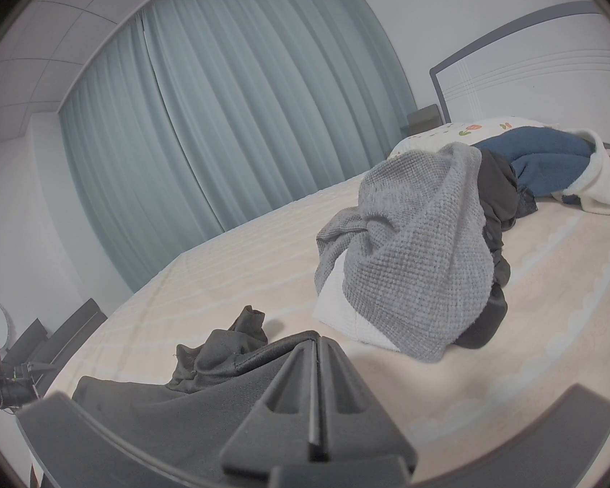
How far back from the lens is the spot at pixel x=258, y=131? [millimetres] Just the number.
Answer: 1139
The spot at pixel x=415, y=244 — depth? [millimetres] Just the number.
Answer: 90
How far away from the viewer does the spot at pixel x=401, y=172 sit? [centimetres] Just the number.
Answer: 15.5
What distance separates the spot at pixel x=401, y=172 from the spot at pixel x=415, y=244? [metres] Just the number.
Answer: 0.098
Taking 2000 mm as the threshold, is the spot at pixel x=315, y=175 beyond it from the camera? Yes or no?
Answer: no
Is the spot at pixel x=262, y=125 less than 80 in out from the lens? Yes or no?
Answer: yes
